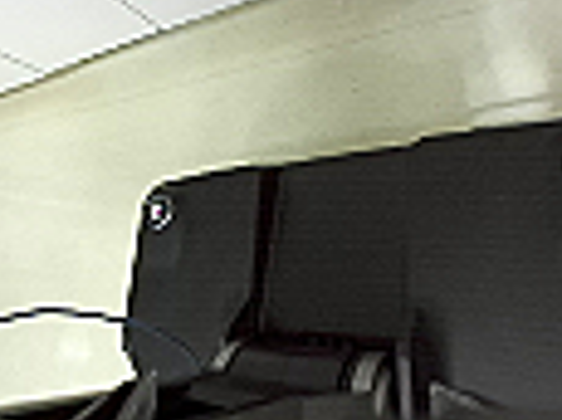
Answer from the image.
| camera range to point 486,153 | 47.1cm |
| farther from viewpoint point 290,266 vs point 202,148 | Point 202,148 |
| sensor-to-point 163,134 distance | 108.4cm |
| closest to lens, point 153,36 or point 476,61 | Point 476,61 |
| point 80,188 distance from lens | 121.8cm |
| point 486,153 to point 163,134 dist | 80.2cm |
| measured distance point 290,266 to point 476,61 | 48.6cm |
